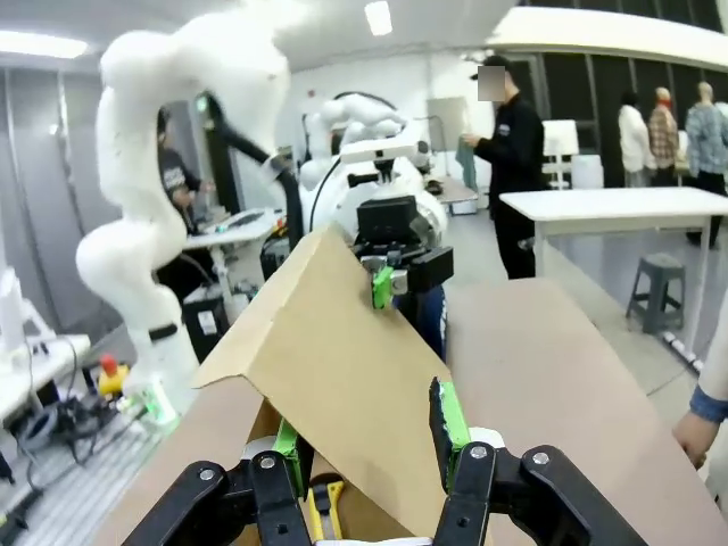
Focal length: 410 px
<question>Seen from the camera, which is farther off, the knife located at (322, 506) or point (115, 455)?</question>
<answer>point (115, 455)</answer>
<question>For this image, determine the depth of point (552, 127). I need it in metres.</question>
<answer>about 4.26 m</answer>
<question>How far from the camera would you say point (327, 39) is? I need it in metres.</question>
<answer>about 4.19 m</answer>
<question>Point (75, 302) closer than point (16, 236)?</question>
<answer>no</answer>
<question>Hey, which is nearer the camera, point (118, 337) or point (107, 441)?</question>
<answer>point (107, 441)</answer>
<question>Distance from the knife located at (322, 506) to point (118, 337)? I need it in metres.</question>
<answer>about 3.69 m</answer>
